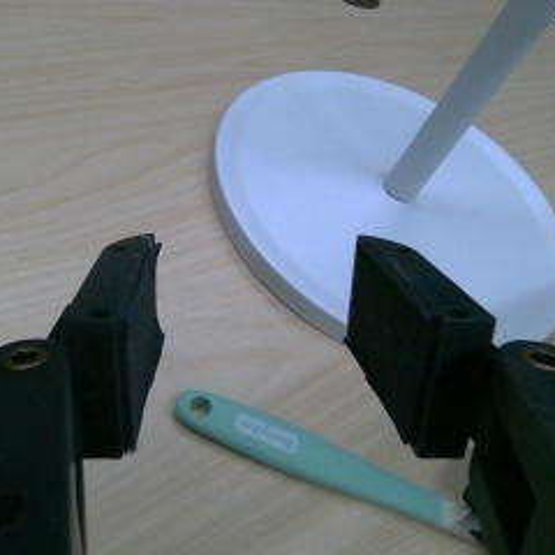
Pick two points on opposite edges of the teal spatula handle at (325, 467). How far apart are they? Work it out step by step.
Real size ≈ 1.4 cm
Edges: (319, 484), (334, 447)
Size in the image = sqrt((334 - 319)^2 + (484 - 447)^2) = 40 px
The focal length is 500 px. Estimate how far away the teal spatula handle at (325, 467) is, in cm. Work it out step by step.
Distance from the camera = focal length * real size / size in the image = 500 * 1.4 / 40 = 17.5 cm
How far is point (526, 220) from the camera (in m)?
0.290
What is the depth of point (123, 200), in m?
0.240
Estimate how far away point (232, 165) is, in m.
0.255
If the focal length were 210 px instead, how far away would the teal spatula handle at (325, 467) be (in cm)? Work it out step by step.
Distance from the camera = focal length * real size / size in the image = 210 * 1.4 / 40 = 7.3 cm
